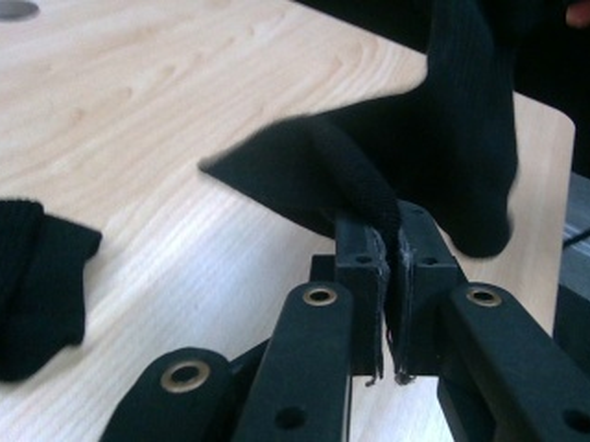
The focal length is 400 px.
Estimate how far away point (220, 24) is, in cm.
42.5
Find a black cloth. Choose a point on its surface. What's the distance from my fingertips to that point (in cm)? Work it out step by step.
Where the fingertips would meet: pixel (375, 247), depth ~ 11.4 cm
Black cloth: pixel (23, 251), depth ~ 18.3 cm
Forward = object depth - fingertip depth = 18.3 - 11.4 = 6.9 cm
Right of the fingertips ~ -15.6 cm
Down from the fingertips ~ 0.6 cm
Straight-line distance = sqrt(forward**2 + right**2 + down**2) = sqrt(6.9**2 + (-15.6)**2 + 0.6**2) = 17.1 cm
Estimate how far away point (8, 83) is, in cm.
29.5
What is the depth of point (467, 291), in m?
0.074
